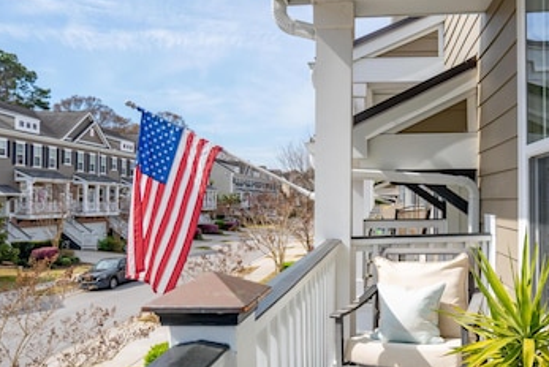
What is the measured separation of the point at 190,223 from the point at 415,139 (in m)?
1.99

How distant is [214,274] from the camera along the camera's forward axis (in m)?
1.23

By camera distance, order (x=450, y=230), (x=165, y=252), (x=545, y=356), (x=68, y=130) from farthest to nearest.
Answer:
(x=68, y=130), (x=450, y=230), (x=165, y=252), (x=545, y=356)

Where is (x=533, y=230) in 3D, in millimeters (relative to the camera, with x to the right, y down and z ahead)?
(1374, 248, 2499)

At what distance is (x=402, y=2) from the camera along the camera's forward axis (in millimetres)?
3366

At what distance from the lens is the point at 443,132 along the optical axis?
4707 mm

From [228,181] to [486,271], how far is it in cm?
3812

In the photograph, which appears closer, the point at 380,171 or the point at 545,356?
the point at 545,356

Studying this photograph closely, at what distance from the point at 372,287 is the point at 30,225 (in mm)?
25354

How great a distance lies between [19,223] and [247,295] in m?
26.7

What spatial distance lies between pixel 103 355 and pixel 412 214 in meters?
8.87

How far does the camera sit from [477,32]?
4.25 meters

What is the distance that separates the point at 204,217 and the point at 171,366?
31650 millimetres

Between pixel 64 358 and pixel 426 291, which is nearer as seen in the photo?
pixel 426 291

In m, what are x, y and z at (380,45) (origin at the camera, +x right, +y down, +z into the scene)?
(1.41, -1.82, 6.55)

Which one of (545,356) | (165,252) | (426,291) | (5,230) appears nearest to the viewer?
(545,356)

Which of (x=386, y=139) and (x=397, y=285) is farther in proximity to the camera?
(x=386, y=139)

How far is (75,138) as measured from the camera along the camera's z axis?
29.6 m

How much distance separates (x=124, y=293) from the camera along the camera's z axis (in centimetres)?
1590

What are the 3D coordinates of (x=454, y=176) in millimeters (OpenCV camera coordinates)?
(1519, -60, 4070)

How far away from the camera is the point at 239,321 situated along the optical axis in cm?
115

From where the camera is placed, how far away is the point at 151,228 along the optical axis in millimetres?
4036

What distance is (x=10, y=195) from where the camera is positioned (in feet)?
79.8
